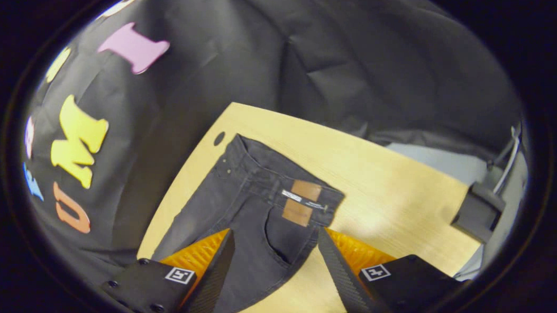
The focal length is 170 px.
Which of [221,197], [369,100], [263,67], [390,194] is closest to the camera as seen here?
[390,194]

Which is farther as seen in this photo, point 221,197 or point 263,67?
point 263,67

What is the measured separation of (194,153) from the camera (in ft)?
1.877

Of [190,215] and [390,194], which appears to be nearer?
[390,194]

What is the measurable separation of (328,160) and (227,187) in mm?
250

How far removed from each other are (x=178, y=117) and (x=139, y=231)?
0.671m

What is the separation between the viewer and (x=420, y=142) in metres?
0.702

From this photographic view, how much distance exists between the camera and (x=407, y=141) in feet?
2.482

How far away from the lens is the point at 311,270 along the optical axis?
0.674 ft

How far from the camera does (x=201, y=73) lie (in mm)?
463

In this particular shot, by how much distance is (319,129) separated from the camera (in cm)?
32.2

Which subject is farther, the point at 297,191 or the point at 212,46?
the point at 212,46

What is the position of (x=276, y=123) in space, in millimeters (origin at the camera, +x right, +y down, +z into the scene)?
(-4, -87, 394)

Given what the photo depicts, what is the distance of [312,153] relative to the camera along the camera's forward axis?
0.306m

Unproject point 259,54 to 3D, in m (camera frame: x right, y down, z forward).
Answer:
(-0.067, -0.429, 0.518)

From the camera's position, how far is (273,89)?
2.055 ft

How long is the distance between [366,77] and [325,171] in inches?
25.25

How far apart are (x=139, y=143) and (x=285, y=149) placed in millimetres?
512

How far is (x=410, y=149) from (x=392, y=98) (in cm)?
33.9

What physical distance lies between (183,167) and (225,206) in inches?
13.14

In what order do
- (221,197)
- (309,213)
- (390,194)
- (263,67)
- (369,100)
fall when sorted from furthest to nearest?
(369,100)
(263,67)
(221,197)
(309,213)
(390,194)

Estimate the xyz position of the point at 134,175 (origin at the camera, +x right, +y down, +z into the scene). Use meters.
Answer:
(-0.553, 0.078, 0.471)

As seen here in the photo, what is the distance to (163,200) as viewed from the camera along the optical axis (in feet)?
1.897
